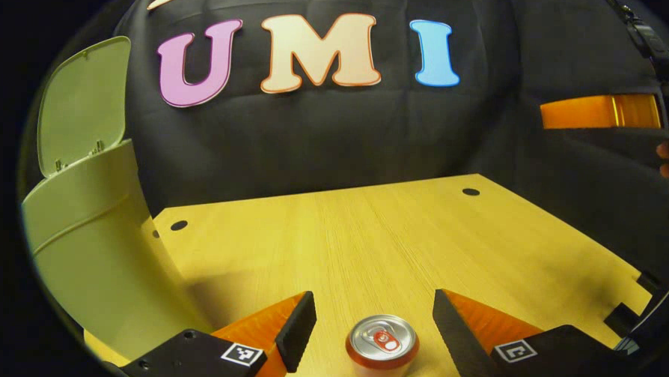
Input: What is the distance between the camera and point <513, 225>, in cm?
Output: 37.4
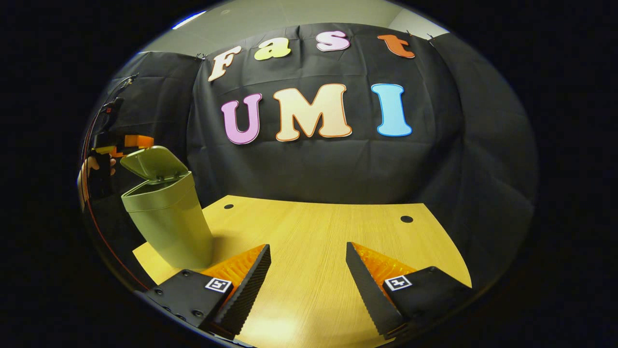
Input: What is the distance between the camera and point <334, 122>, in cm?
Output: 64.3
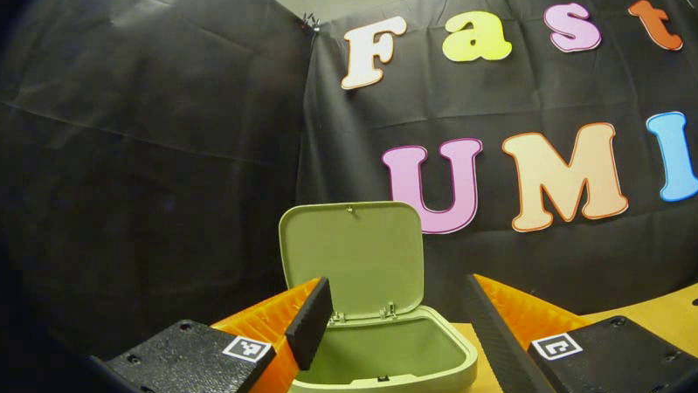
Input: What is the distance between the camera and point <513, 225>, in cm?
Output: 62.1
